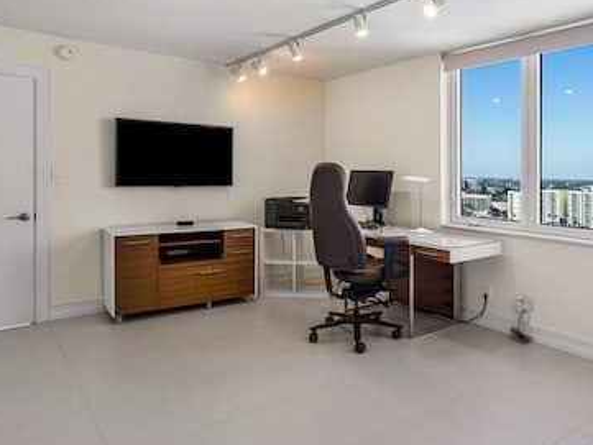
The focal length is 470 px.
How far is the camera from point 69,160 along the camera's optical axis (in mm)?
4426

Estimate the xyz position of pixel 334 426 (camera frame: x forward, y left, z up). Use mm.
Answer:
(2469, -211, -1012)

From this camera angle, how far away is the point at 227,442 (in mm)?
2415

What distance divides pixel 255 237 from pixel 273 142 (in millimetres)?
1190

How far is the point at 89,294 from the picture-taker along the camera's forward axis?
4.62 metres

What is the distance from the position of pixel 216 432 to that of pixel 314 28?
2787 millimetres

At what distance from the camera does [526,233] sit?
3477mm

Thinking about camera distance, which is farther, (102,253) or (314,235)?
(102,253)

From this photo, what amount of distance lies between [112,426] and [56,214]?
2.35m

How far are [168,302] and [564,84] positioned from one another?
377cm

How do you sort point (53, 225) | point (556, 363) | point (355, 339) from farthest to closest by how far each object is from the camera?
1. point (53, 225)
2. point (355, 339)
3. point (556, 363)

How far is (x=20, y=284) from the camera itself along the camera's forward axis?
4338 millimetres

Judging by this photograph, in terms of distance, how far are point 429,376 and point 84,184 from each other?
334cm

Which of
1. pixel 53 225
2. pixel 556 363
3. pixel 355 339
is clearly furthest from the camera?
pixel 53 225

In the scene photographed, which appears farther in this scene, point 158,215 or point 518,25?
point 158,215

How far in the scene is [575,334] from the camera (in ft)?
10.3

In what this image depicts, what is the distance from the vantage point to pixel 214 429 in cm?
254

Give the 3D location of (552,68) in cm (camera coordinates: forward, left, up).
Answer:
(329, -199, 120)

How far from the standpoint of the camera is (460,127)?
410cm

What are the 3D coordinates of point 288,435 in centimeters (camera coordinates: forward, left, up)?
(242, 1, -102)

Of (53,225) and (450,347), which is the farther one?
(53,225)

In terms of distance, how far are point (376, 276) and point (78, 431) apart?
1974mm

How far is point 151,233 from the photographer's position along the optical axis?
4.35 metres
